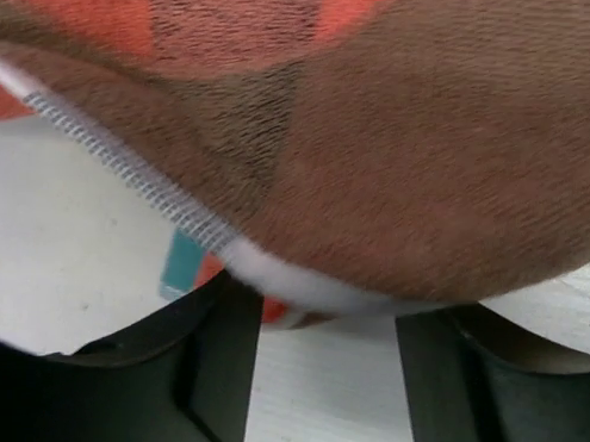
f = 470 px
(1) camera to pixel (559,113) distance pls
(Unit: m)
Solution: Somewhere near 0.110 m.
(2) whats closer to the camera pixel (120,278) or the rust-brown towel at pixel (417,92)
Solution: The rust-brown towel at pixel (417,92) is closer.
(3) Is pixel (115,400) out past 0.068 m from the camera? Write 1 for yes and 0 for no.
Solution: 0
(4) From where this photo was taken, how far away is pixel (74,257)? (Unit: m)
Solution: 0.187 m, roughly.
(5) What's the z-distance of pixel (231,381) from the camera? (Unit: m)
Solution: Roughly 0.106 m from the viewpoint.
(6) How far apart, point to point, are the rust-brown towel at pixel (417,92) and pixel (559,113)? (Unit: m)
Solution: My estimate is 0.035 m.
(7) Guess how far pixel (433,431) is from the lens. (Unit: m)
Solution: 0.092 m or so.
